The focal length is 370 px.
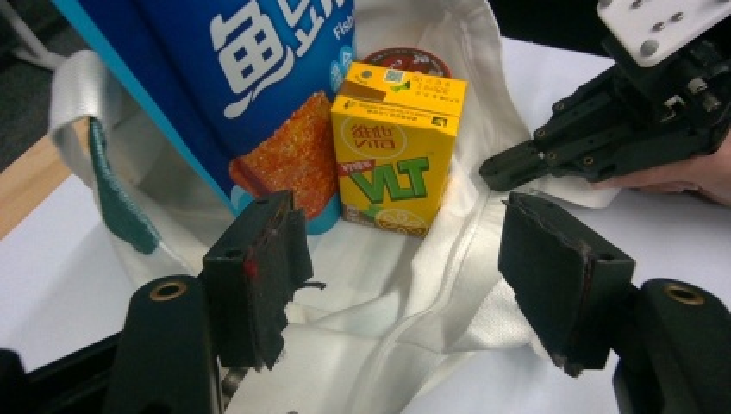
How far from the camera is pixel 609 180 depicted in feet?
0.778

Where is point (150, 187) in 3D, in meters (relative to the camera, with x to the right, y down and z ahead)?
(-0.121, -0.011, 0.212)

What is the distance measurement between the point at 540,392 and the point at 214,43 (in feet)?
0.782

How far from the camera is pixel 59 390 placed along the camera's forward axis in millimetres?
61

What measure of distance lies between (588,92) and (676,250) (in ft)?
0.417

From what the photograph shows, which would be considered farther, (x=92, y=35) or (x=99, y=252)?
(x=99, y=252)

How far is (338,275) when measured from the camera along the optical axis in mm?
250

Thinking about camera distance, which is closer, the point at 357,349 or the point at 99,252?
the point at 357,349

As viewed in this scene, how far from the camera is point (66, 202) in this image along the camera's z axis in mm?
286

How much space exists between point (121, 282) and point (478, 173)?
26.2 centimetres

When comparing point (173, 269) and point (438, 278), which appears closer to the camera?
point (173, 269)

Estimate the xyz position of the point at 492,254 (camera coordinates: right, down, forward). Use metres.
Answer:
(0.068, 0.025, 0.198)

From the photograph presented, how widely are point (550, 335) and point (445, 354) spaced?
0.239ft

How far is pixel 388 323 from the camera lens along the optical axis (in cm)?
20.3

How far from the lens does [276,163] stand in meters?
0.191

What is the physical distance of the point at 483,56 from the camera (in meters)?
0.248

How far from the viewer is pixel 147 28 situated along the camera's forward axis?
0.115 m
